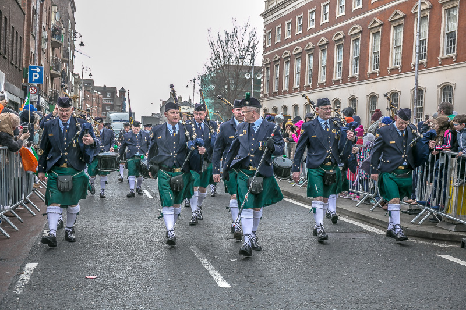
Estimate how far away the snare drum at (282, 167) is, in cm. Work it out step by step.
Edges: (282, 156), (282, 178)
True size ≈ 33.8 cm
Size in pixels = 178 − 156 = 22 px
Focal length ≈ 540 px
Distance = focal length × true size / size in pixels = 540 × 33.8 / 22 = 829.6 cm
